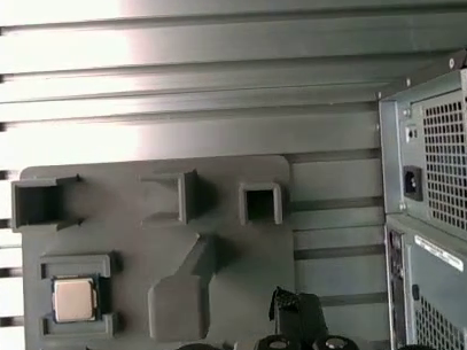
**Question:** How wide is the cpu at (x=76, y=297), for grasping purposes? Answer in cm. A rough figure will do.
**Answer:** 3 cm

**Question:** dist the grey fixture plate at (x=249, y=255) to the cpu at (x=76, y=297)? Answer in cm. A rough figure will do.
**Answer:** 14 cm

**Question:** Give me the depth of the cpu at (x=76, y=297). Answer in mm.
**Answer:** 350 mm

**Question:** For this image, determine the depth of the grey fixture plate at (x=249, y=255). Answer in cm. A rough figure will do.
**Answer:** 37 cm

